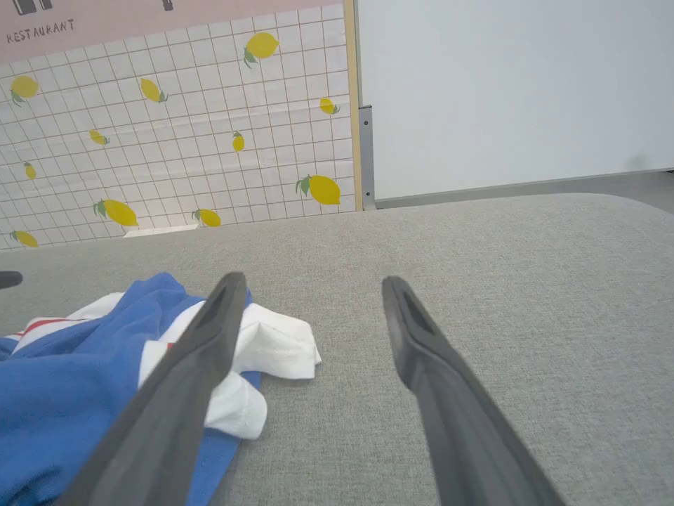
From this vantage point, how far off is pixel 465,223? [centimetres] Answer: Somewhere near 37.9 centimetres.
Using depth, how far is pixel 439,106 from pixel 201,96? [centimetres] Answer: My estimate is 60.1 centimetres.
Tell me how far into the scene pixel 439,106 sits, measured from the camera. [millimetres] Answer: I'd estimate 929 millimetres.
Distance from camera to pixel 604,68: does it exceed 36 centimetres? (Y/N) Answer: Y.
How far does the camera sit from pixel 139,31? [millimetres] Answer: It's roughly 651 millimetres from the lens.
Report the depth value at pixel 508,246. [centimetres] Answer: I'd say 33.5 centimetres.
